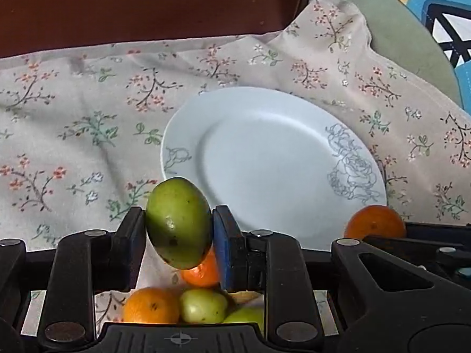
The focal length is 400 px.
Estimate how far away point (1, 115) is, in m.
0.325
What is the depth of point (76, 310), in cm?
6.7
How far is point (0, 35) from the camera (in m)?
0.352
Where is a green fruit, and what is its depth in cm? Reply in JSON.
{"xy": [179, 220], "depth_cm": 14.0}
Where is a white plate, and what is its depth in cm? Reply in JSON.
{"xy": [271, 155], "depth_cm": 34.6}
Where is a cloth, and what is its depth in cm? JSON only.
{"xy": [37, 148], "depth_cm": 31.1}
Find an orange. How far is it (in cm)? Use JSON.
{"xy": [147, 306], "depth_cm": 20.8}
